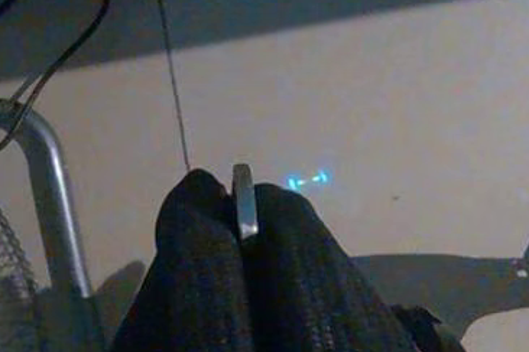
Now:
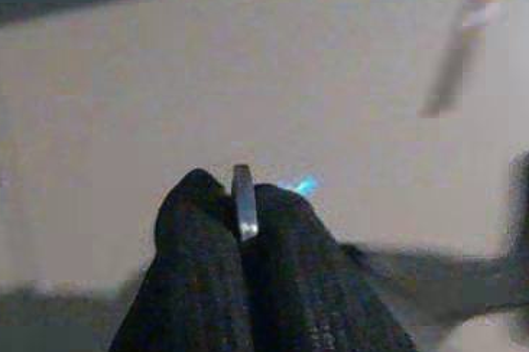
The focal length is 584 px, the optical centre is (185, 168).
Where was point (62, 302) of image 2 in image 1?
hidden
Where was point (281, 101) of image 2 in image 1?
[495, 132]
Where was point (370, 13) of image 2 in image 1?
out of view
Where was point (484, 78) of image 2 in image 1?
out of view
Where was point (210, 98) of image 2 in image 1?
[421, 127]
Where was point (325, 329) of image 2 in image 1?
on the gripper
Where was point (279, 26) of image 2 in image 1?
[497, 55]
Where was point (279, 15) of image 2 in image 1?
[497, 43]
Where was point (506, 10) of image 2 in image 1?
out of view
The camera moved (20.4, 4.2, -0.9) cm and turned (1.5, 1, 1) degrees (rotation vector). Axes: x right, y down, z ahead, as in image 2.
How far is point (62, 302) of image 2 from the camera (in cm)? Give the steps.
In image 1: hidden, so can't triangulate
Depth by eye ~ 62.9 cm
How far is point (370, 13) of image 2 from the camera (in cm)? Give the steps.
In image 1: out of view, so can't triangulate
Depth by eye ~ 58.3 cm
